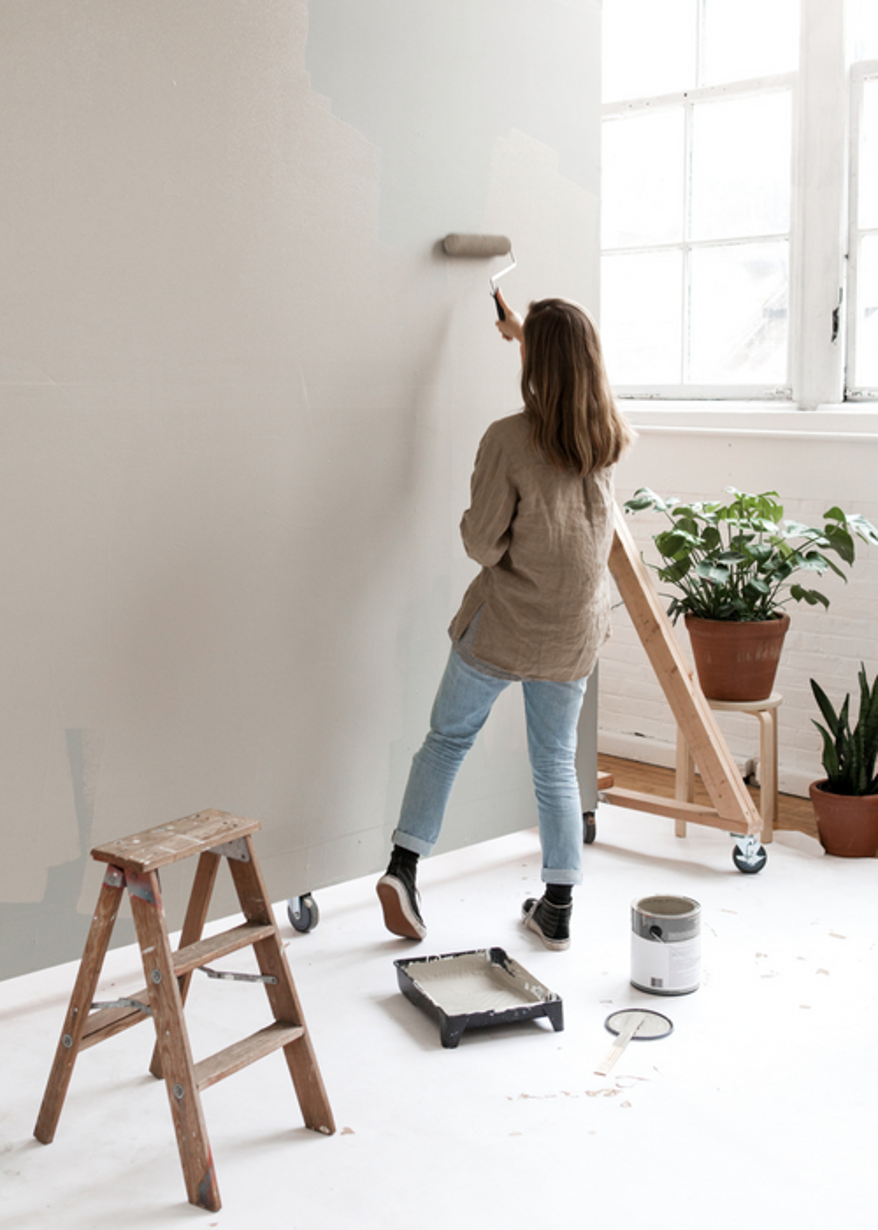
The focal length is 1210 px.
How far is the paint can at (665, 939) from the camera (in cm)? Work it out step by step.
Edges: (665, 895), (665, 995)
Physical span ≈ 19.8 cm
Apparent span = 995 - 895 = 100 px
Distance = focal length · physical span / apparent span = 1210 · 19.8 / 100 = 239.6 cm
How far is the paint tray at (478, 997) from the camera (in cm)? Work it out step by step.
Edges: (394, 963), (562, 1027)
Physical span ≈ 35.4 cm
Apparent span = √((562 - 394)² + (1027 - 963)²) = 180 px
Distance = focal length · physical span / apparent span = 1210 · 35.4 / 180 = 238.0 cm
